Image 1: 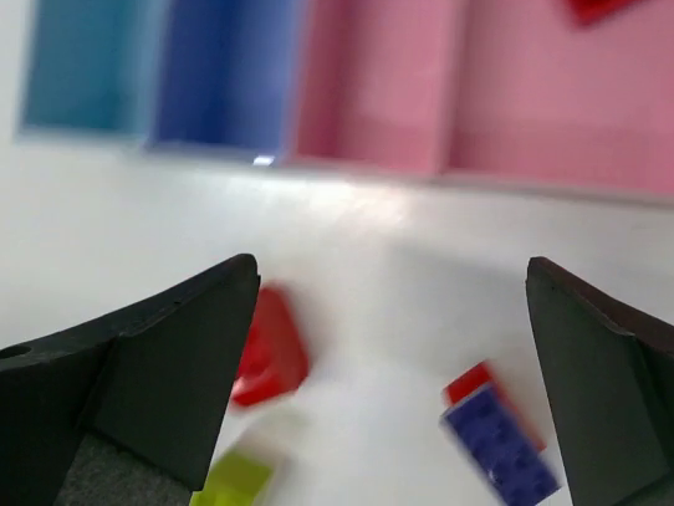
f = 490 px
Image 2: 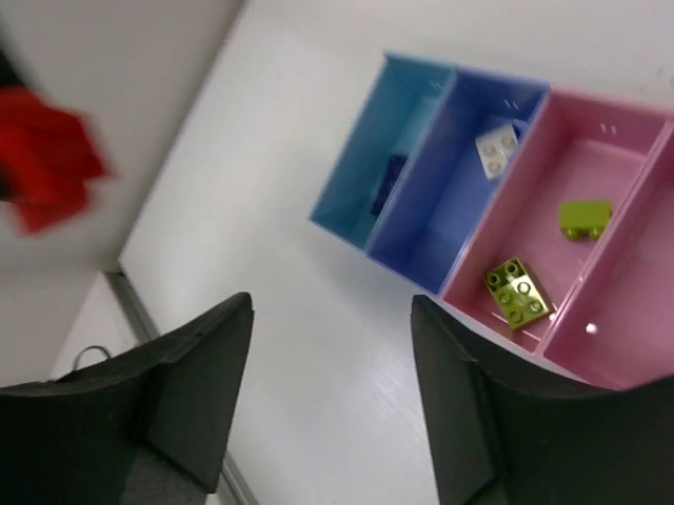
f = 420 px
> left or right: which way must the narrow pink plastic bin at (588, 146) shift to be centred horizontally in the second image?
left
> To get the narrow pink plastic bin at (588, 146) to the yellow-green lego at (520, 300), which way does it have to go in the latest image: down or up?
down
